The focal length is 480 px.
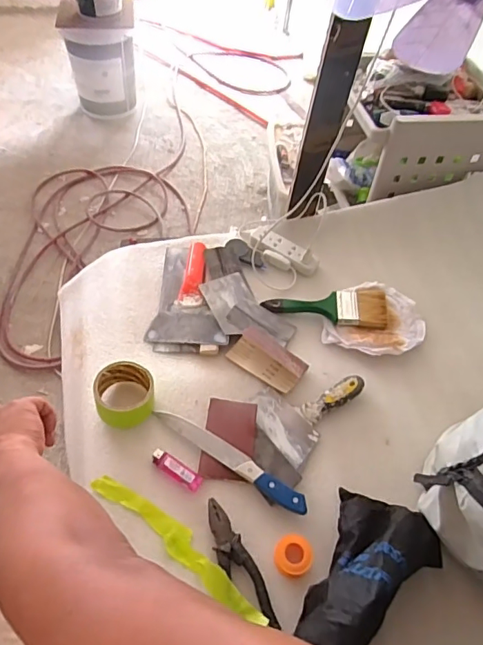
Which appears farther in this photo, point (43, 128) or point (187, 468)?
point (43, 128)

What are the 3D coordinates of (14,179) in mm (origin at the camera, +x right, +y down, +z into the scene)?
(-919, -579, 1961)

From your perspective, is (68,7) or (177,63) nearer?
(68,7)

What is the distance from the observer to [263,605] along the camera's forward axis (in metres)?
0.602

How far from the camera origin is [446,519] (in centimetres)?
58.1

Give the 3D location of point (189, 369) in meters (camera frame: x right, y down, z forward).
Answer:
(-0.086, 0.078, 0.803)

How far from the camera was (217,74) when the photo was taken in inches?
100.71

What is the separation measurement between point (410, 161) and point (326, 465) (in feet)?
2.240

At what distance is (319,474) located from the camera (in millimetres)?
705

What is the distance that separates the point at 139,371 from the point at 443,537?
47.5cm

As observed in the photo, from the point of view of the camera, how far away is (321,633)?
1.663 ft

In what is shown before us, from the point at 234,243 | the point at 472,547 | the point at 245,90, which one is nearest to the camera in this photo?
the point at 472,547

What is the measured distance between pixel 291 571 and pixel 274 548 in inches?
1.35

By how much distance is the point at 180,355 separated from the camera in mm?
821

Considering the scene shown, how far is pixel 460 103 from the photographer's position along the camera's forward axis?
106.7 centimetres

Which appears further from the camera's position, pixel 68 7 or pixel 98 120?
pixel 98 120

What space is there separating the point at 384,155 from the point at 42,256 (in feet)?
3.795

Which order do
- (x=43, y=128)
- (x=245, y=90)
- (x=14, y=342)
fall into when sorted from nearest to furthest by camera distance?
(x=14, y=342) < (x=43, y=128) < (x=245, y=90)

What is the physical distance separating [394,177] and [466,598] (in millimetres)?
794

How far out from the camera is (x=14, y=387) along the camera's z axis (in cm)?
134.0

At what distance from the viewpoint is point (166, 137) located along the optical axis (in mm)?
2158

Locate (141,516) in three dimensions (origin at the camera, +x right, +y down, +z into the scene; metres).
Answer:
(-0.133, 0.260, 0.648)

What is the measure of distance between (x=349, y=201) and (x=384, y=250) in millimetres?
247
